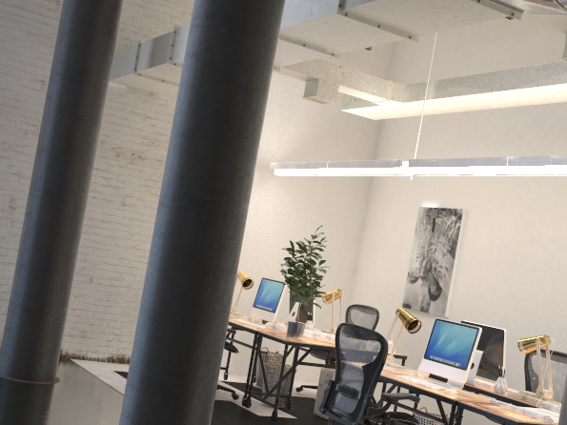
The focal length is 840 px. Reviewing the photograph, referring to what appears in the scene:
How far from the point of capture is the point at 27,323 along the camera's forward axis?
730cm

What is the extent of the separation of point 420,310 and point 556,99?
333 centimetres

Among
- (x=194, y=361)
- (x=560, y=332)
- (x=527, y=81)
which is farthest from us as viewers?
(x=560, y=332)

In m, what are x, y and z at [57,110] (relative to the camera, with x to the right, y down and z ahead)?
(-2.00, -0.91, 7.42)

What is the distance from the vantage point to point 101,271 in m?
9.07

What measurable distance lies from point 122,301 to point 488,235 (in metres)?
3.98

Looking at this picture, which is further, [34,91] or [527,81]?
[34,91]

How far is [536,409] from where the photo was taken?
5.88 m

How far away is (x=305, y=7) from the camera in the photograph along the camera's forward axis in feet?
18.5

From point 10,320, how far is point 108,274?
1.84 meters

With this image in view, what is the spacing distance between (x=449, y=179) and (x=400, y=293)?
4.73ft

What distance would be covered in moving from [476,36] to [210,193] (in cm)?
588

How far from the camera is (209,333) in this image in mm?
4738

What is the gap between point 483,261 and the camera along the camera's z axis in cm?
893

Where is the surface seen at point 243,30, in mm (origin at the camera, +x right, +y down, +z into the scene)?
(-227, -1025, 4781)

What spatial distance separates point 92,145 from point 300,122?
11.0 ft

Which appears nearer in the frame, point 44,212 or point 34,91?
point 44,212

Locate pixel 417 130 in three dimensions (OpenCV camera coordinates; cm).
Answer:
(160, -98, 1024)

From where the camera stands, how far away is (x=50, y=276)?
7.35 meters

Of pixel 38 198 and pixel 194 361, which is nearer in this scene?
pixel 194 361

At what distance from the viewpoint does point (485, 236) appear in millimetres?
8970

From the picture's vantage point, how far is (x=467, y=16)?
4969mm

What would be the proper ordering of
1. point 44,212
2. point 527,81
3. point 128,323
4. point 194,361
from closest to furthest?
point 194,361 → point 527,81 → point 44,212 → point 128,323
